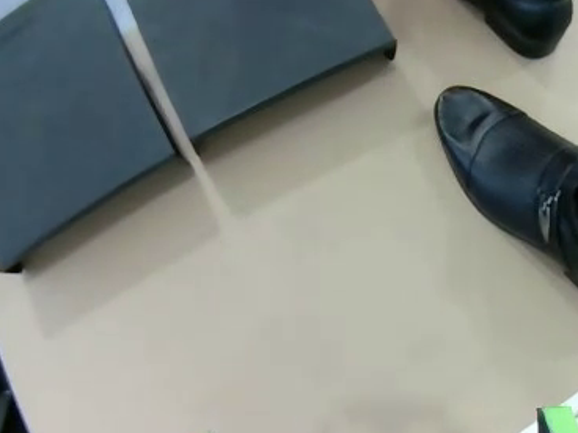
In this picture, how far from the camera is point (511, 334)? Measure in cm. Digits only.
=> 46.6
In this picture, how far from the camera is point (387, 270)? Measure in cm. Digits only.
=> 50.5
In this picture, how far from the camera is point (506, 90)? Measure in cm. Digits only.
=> 54.4
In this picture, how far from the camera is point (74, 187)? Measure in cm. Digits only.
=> 51.2
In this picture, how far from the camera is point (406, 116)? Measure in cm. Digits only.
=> 55.2
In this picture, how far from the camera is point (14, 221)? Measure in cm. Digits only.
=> 51.3
